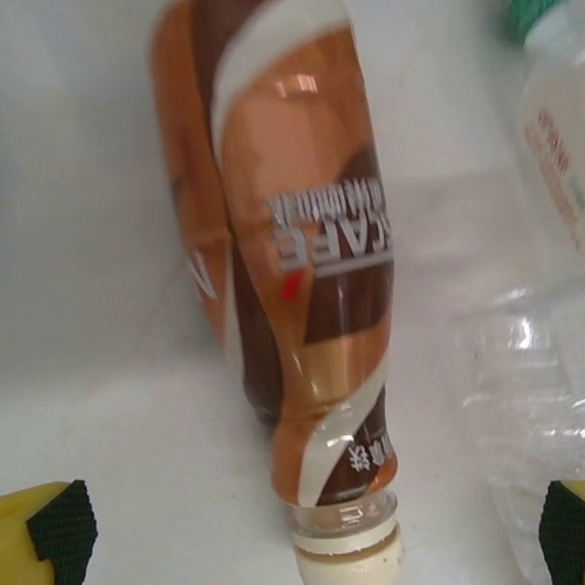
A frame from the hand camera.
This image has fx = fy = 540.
Describe the move, relative to the hand, that would put the fingertips at the brown bottle near (305, 297). (Unit: centimetres) Just the number. Positive means right and down and forward.
Answer:
-0.2, -1.8, 4.9
